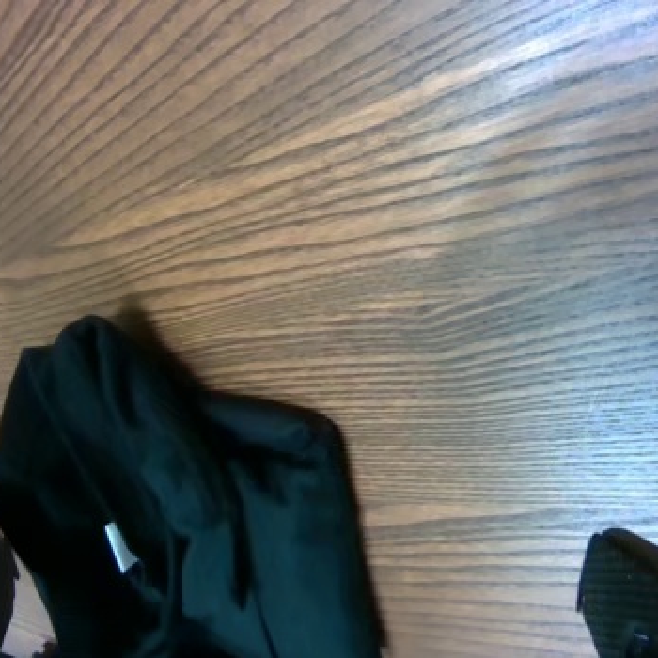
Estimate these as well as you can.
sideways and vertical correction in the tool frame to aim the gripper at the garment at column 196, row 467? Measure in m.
left: 0.047; down: 0.099

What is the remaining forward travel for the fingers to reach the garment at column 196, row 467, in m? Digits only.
0.156

